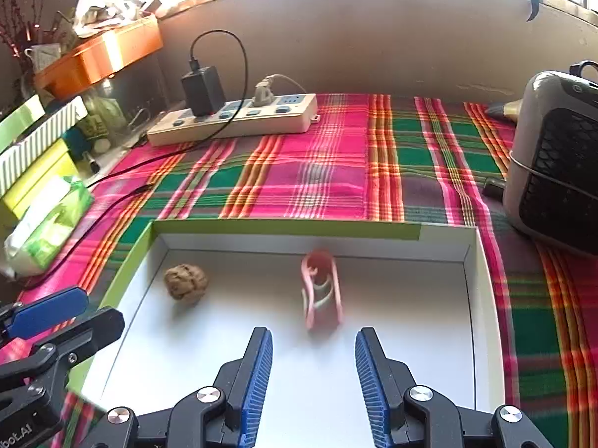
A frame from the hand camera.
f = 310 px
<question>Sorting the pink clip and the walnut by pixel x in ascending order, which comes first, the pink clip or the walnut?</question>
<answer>the walnut</answer>
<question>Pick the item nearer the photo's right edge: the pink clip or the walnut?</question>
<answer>the pink clip</answer>
